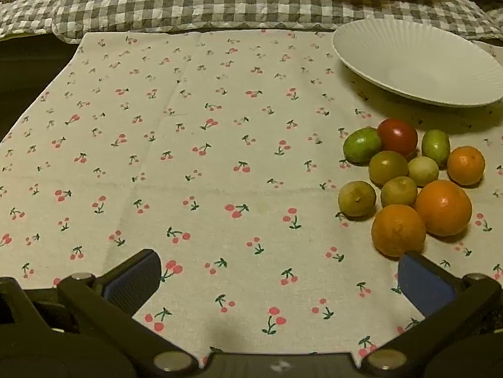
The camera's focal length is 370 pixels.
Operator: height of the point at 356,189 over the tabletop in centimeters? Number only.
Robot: 2
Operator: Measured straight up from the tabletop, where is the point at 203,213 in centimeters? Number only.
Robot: 0
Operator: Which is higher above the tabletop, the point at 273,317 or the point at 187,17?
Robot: point at 187,17
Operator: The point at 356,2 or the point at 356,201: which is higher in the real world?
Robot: point at 356,2
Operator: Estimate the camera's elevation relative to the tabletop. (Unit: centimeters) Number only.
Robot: 20
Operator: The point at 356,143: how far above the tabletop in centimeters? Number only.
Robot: 2
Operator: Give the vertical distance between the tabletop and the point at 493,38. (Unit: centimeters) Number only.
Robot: 3
